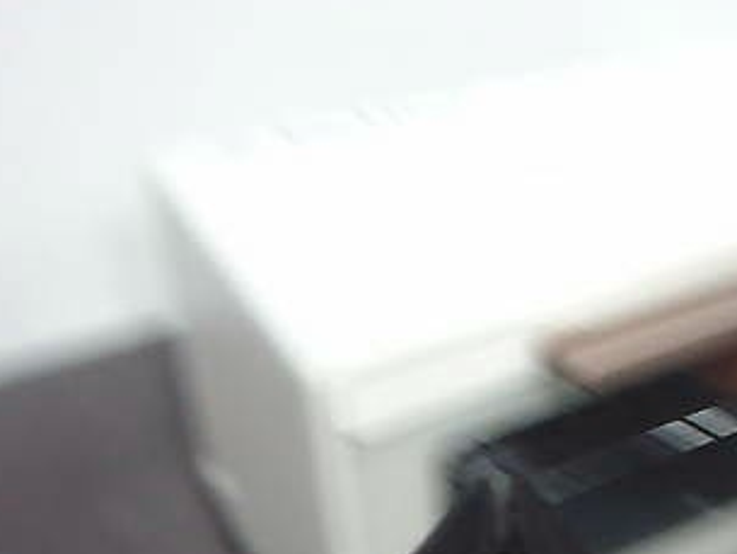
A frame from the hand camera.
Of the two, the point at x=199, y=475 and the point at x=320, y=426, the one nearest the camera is the point at x=320, y=426.
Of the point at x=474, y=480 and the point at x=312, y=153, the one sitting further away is the point at x=312, y=153.
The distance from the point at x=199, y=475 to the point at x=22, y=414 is 140 mm.
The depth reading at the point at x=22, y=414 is 707 mm.
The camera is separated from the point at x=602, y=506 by 434 mm.
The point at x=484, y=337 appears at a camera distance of 367 mm.
